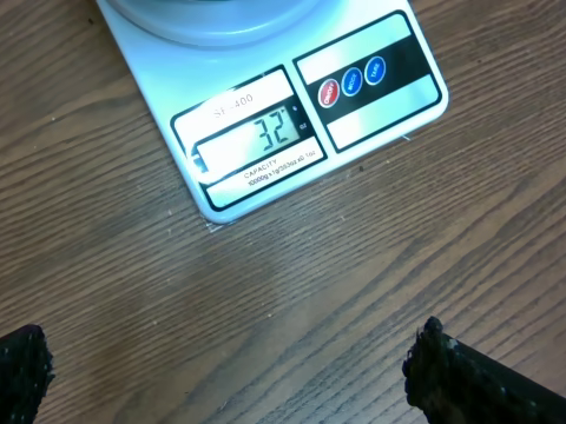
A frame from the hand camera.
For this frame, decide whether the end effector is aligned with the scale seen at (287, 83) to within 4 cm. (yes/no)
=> No
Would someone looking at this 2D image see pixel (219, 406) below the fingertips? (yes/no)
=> Yes.
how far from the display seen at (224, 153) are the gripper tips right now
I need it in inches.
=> The fingertips are 4.9 in from the display seen at (224, 153).
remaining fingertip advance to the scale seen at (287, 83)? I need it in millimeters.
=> 143 mm from the fingertips.
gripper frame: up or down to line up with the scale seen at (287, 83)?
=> In the tool frame, the vertical direction toward the scale seen at (287, 83) is up.
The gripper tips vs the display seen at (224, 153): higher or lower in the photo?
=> In the photo, the gripper tips appear lower than the display seen at (224, 153).
